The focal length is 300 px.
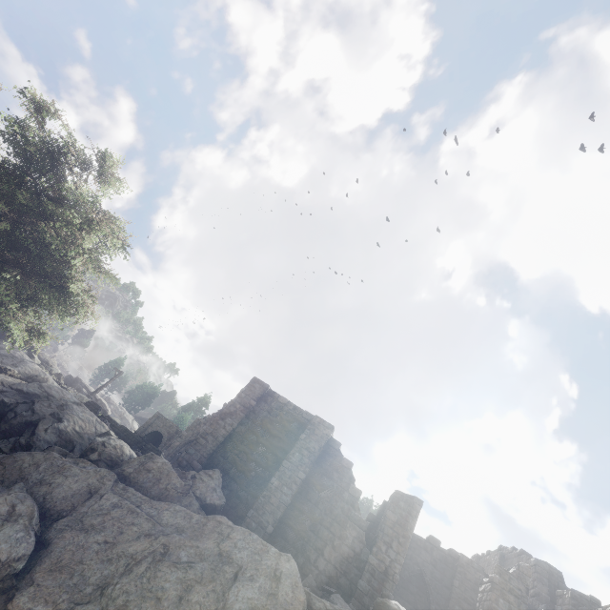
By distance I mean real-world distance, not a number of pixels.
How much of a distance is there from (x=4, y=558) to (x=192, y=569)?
5110 mm

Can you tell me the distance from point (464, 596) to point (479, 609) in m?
4.33

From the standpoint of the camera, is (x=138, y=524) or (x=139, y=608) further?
(x=138, y=524)

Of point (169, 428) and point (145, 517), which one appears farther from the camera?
point (169, 428)

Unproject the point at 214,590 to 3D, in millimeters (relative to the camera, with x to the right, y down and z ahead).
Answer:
(-2547, 8072, 8625)

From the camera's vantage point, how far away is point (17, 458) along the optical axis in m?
12.5

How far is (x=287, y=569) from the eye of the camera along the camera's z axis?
9391 mm

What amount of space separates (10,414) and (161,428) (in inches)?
810

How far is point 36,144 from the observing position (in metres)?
13.4

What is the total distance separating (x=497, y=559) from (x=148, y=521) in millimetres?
28482

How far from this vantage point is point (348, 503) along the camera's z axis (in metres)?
14.9

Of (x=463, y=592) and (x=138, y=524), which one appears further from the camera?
(x=463, y=592)

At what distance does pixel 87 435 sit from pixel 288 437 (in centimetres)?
1099

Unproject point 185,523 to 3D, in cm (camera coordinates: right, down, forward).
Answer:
(-419, 767, 1070)

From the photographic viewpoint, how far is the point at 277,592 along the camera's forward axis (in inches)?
345

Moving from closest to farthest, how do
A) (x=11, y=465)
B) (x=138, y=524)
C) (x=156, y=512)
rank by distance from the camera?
1. (x=138, y=524)
2. (x=156, y=512)
3. (x=11, y=465)

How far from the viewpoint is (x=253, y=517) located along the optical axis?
14086 mm

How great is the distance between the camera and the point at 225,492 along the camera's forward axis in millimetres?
15086

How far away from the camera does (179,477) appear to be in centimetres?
1355

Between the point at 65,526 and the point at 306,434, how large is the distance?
1054 cm

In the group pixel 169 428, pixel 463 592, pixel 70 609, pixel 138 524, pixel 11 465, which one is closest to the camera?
pixel 70 609

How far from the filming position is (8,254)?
36.6 ft

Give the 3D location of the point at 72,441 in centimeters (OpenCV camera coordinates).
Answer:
(-1186, 699, 1559)
